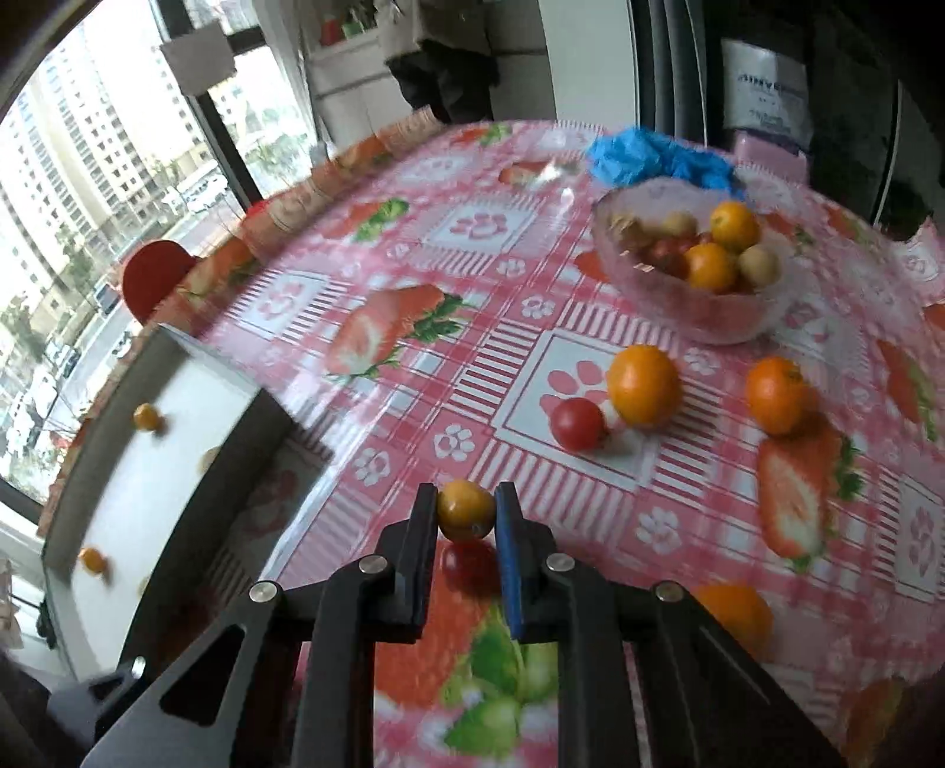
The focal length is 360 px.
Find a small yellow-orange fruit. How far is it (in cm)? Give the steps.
Location: (465, 510)
Opposite edges: (466, 480), (466, 541)
Size in pixels = 541 − 480 = 61 px
Actual size ≈ 2.0 cm
Distance from the camera = focal length × actual size ÷ size in pixels = 360 × 2.0 ÷ 61 = 11.8 cm
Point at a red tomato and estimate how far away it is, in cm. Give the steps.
Location: (577, 423)
Opposite edges: (571, 398), (585, 453)
Size in pixels = √((585 − 571)² + (453 − 398)²) = 57 px
Actual size ≈ 2.4 cm
Distance from the camera = focal length × actual size ÷ size in pixels = 360 × 2.4 ÷ 57 = 15.2 cm
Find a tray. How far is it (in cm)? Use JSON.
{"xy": [237, 449], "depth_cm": 16.0}
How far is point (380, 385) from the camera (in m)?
0.197
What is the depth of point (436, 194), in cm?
32.0
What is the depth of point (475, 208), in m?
0.286
